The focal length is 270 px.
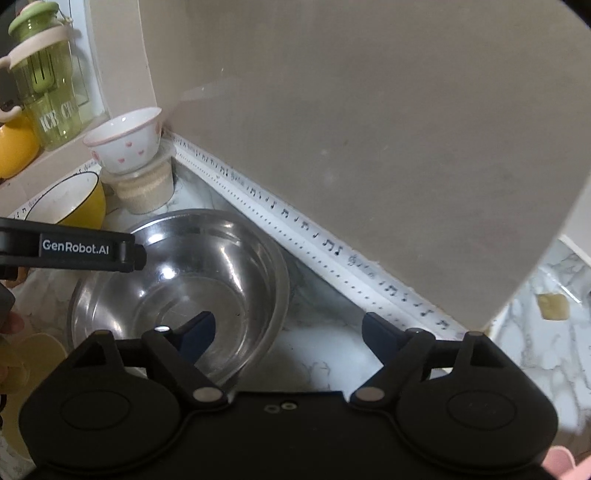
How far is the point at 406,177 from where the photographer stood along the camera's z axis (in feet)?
0.402

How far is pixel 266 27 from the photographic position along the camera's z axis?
0.127 meters

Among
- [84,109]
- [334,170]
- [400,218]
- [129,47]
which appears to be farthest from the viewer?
[84,109]

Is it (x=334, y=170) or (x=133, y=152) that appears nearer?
(x=334, y=170)

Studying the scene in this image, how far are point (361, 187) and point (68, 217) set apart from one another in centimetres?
29.7

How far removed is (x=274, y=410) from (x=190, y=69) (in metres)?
0.294

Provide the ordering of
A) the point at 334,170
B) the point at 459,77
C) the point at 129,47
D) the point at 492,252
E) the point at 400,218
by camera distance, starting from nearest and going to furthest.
the point at 459,77
the point at 492,252
the point at 400,218
the point at 334,170
the point at 129,47

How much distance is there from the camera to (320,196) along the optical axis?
0.184 m

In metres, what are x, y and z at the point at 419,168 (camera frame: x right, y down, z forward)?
(0.060, -0.038, 0.114)

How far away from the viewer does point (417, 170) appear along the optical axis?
0.115 m

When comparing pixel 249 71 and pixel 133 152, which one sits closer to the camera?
pixel 249 71

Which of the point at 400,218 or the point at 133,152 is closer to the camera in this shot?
the point at 400,218

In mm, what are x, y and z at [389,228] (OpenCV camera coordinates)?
(57, -13, 149)

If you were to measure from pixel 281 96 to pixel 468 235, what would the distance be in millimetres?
136

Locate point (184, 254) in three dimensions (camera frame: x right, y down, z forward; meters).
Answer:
(-0.101, 0.003, 0.252)

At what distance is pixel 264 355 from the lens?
15.6 cm

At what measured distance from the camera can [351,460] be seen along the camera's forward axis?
0.125ft

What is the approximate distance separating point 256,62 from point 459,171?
14.4 centimetres

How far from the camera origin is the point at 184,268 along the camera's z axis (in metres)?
0.256

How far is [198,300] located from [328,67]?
21.3 centimetres

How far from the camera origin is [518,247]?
9.0cm

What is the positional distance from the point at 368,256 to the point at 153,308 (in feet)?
0.655

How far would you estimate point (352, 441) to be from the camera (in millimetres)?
43
